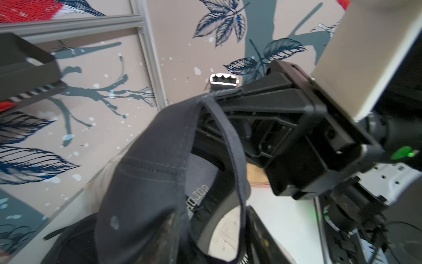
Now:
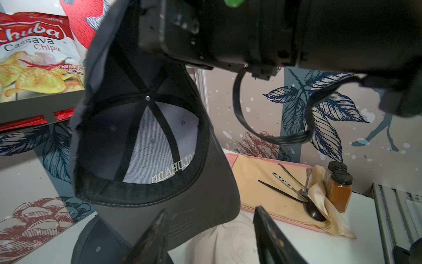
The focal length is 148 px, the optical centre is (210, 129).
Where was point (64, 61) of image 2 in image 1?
out of view
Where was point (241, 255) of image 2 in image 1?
[227, 231]
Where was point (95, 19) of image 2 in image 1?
out of view
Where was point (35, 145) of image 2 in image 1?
out of view
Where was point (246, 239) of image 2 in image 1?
[229, 216]
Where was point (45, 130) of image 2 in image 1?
out of view
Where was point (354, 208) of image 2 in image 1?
hidden
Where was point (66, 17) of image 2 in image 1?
out of view
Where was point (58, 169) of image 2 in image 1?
out of view
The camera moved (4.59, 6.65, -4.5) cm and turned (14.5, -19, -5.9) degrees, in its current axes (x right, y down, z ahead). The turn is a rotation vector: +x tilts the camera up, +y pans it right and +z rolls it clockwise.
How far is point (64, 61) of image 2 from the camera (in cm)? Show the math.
In image 1: out of view, so can't triangulate
Depth by eye ≈ 35.1 cm
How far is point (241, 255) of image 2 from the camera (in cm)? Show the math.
In image 1: (227, 231)
Lens distortion: small, but non-square pixels can throw off triangulation
Depth by eye ≈ 28.3 cm
